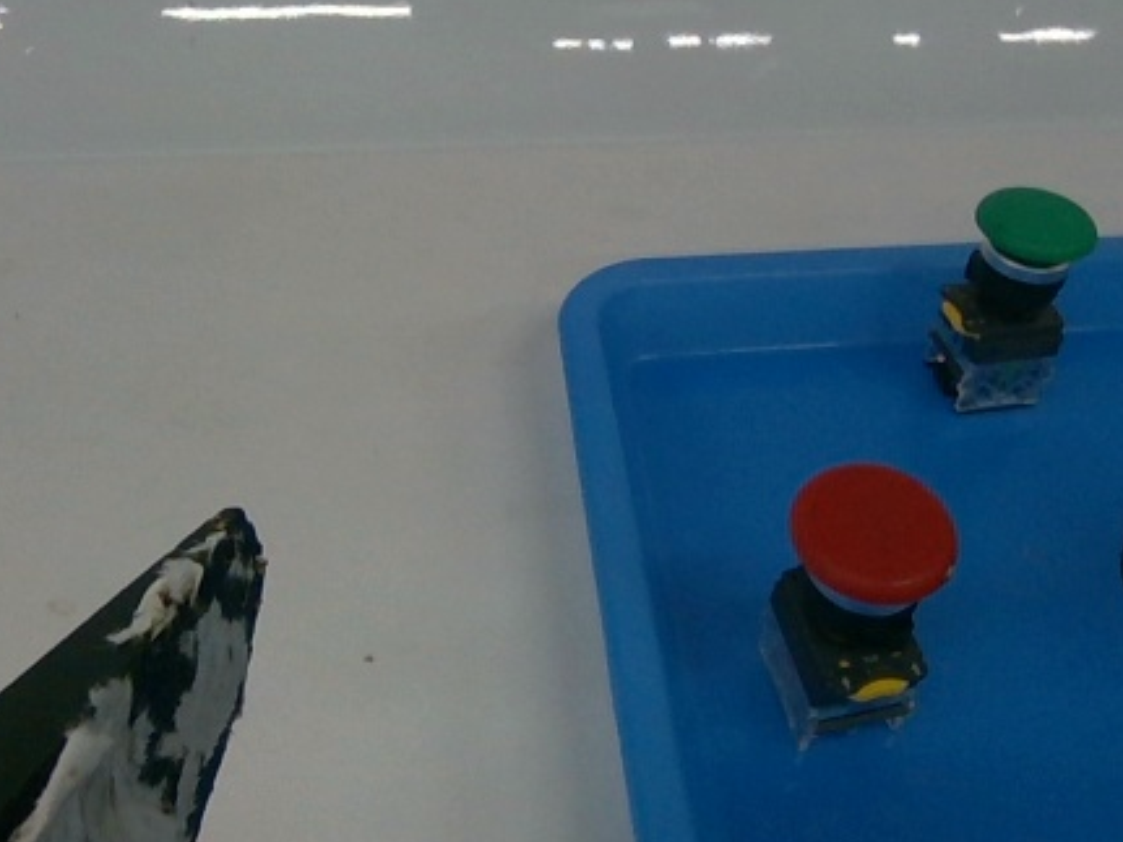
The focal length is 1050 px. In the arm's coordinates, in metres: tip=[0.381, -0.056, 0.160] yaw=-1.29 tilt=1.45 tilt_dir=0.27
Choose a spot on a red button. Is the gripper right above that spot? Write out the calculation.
Red button: pixel (876, 538)
Spot straight below the gripper: below the picture
Gap right in the picture ≈ 0.058 m
Gap up in the picture ≈ 0.089 m
Picture right, in the arm's axes = (cos(yaw), sin(yaw)) = (cos(-1.29), sin(-1.29)) = (0.277, -0.961)
Picture up, in the arm's axes = (-sin(yaw), cos(yaw)) = (0.961, 0.277)
Move = gap right · picture right + gap up · picture up = 0.058 · (0.277, -0.961) + 0.089 · (0.961, 0.277) = (0.102, -0.031) m
New position = tip + move = (0.381, -0.056) + (0.102, -0.031) = (0.483, -0.087) m
Distance to move = √(0.102² + (-0.031)²) = 0.107 m
Lined up (within 0.02 m)? 0.107 ≥ 0.02, so no
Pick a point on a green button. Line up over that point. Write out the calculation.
Green button: pixel (1033, 225)
Spot straight below the gripper: below the picture
Gap right in the picture ≈ 0.137 m
Gap up in the picture ≈ 0.218 m
Picture right, in the arm's axes = (cos(yaw), sin(yaw)) = (cos(-1.29), sin(-1.29)) = (0.277, -0.961)
Picture up, in the arm's axes = (-sin(yaw), cos(yaw)) = (0.961, 0.277)
Move = gap right · picture right + gap up · picture up = 0.137 · (0.277, -0.961) + 0.218 · (0.961, 0.277) = (0.247, -0.071) m
New position = tip + move = (0.381, -0.056) + (0.247, -0.071) = (0.628, -0.127) m
Distance to move = √(0.247² + (-0.071)²) = 0.257 m
Lined up before moving (within 0.02 m)? 0.257 ≥ 0.02, so no
